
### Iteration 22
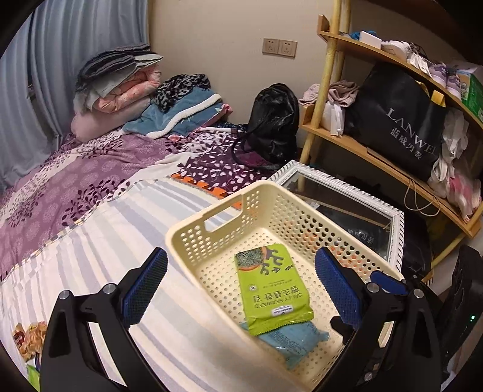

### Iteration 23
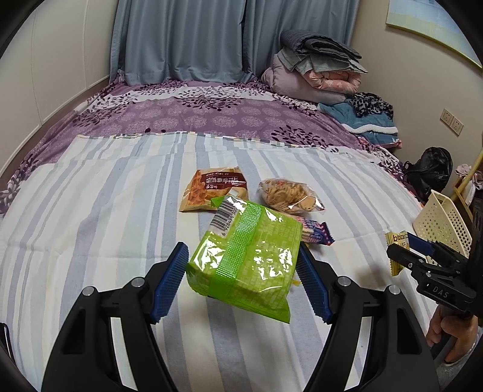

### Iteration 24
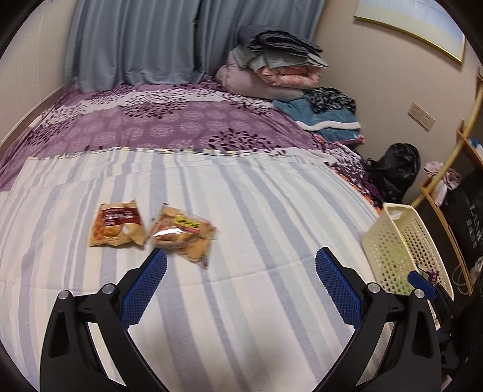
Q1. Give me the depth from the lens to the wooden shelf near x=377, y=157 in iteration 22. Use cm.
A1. 43.1 cm.

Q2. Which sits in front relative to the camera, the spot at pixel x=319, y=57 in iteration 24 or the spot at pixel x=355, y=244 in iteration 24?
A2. The spot at pixel x=355, y=244 in iteration 24.

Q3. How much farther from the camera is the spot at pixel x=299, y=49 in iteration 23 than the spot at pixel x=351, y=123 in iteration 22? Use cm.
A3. 33.9 cm.

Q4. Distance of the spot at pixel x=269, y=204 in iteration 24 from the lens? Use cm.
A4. 37.4 cm.

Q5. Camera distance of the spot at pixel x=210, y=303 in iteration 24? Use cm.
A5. 21.2 cm.

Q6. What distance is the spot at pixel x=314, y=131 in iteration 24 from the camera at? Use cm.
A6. 96.1 cm.

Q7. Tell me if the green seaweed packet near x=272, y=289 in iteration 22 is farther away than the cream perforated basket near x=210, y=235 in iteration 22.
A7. No.

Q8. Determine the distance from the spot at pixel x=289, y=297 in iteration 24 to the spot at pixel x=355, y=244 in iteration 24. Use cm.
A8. 20.7 cm.

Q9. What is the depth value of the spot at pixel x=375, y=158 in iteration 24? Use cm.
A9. 93.8 cm.

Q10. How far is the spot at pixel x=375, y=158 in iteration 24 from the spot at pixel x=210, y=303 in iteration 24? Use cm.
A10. 122.1 cm.

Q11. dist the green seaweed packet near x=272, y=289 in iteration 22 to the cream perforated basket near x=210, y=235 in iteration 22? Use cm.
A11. 11.7 cm.

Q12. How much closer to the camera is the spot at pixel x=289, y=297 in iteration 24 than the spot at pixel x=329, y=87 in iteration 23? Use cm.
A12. 74.5 cm.

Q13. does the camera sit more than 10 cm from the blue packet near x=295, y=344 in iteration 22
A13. Yes.

